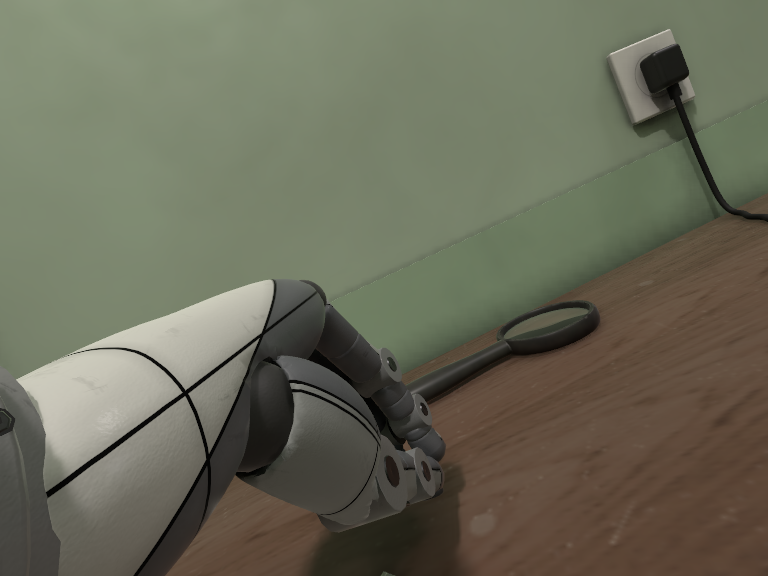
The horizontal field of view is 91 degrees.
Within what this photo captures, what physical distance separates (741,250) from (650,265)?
73 millimetres

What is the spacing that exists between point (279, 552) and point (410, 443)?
0.099 metres

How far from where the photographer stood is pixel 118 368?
0.199 ft

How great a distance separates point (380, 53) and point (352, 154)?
111mm

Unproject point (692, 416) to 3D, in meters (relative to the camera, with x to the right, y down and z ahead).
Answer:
(0.134, 0.056, 0.164)

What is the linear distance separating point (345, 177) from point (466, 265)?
15.9 centimetres

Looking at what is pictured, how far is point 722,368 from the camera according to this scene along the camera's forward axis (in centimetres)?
18.6

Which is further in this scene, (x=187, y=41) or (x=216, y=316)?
(x=187, y=41)

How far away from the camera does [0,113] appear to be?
1.153 feet

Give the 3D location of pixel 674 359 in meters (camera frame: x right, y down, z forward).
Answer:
(0.162, 0.040, 0.210)

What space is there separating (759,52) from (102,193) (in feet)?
2.488

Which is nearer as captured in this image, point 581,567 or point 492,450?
point 581,567

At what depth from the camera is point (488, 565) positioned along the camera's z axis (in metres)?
0.138

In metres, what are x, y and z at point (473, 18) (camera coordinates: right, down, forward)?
(0.097, -0.293, 0.409)

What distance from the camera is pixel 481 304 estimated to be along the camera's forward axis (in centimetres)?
41.2

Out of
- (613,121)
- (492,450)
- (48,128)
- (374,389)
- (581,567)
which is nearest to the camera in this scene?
(581,567)

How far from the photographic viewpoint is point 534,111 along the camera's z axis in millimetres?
420

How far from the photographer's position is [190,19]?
0.372 m

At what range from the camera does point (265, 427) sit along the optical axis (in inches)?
3.07

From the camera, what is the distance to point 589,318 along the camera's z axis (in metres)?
0.288

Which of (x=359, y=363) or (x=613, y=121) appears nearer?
(x=359, y=363)

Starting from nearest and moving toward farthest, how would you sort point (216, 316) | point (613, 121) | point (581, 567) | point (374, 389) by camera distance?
point (216, 316) → point (581, 567) → point (374, 389) → point (613, 121)

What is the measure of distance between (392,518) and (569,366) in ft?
0.499
